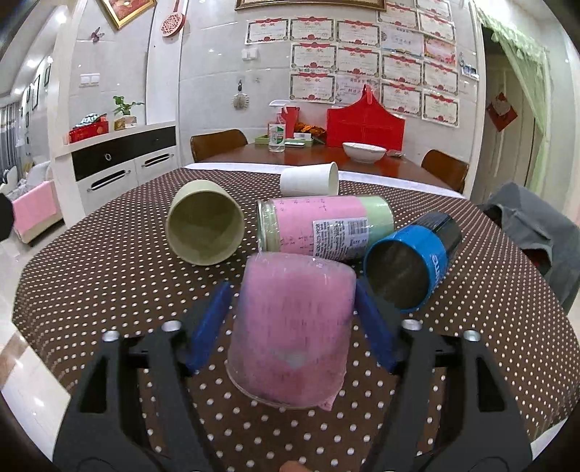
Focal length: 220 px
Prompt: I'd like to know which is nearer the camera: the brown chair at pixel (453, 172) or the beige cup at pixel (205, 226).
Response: the beige cup

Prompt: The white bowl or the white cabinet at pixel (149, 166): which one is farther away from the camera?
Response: the white cabinet

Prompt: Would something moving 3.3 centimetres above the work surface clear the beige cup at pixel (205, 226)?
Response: no

